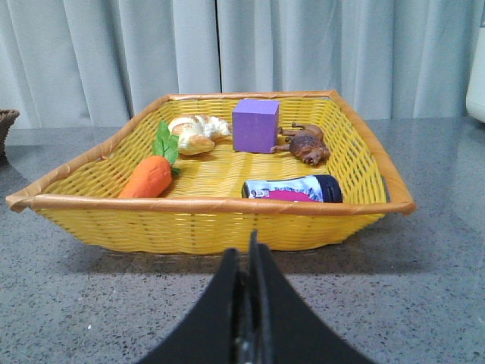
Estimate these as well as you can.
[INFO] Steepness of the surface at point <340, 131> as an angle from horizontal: 66 degrees
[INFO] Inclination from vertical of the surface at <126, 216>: 30 degrees
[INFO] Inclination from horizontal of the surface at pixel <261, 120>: 82 degrees
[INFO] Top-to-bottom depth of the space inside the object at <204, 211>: 0.069m
